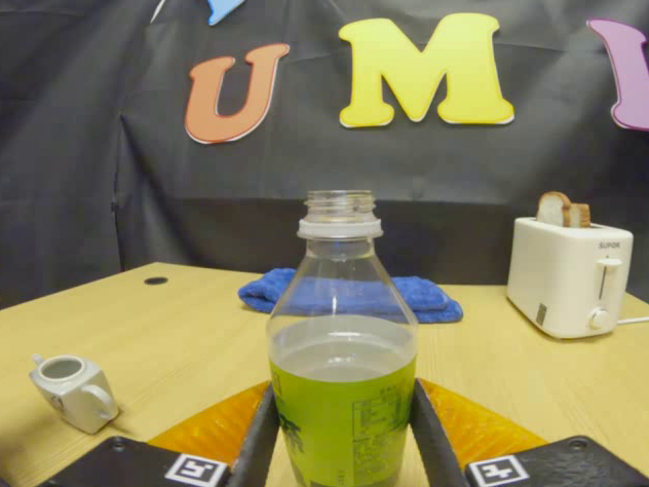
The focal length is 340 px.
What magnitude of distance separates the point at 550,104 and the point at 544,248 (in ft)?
1.107

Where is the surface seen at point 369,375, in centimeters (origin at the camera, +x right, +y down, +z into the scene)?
(1.5, 5.1, 10.4)

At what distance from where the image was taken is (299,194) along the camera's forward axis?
69.7cm

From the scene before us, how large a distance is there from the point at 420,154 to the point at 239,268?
51.8 cm

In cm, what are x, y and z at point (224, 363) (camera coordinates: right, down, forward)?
(-11.4, 15.2, 33.4)

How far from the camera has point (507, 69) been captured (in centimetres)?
48.4

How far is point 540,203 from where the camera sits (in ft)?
1.497

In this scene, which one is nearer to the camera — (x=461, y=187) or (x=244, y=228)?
(x=461, y=187)

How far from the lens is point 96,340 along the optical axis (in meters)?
0.352

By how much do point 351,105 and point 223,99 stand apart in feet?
1.257

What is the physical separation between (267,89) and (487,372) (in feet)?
2.605

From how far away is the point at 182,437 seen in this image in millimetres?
83

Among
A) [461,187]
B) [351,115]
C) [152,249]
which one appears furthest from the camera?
[152,249]

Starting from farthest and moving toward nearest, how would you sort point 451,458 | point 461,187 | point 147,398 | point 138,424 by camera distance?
point 461,187, point 147,398, point 138,424, point 451,458

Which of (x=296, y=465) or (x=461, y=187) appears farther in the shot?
(x=461, y=187)

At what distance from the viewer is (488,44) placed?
1.616 feet

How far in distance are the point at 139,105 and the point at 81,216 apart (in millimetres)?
478

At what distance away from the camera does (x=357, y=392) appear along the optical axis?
10.3 cm

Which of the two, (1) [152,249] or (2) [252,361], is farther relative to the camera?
(1) [152,249]

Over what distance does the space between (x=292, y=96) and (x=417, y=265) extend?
51.7 cm

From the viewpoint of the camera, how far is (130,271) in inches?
30.19

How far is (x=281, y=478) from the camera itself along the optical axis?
167mm

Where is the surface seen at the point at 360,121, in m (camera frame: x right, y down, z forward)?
(0.071, -0.283, 0.627)
